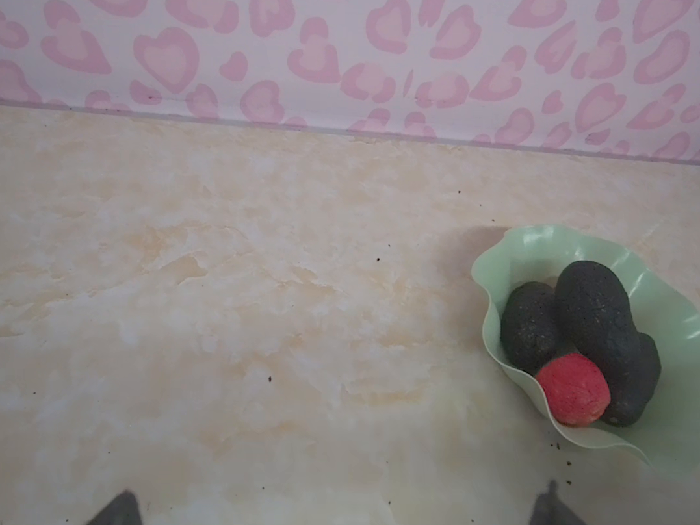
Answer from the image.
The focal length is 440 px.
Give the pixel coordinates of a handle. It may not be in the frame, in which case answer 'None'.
None
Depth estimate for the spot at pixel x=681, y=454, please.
0.338 m
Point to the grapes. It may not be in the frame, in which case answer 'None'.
None
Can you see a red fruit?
yes
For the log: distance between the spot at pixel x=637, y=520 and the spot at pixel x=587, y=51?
0.530 m
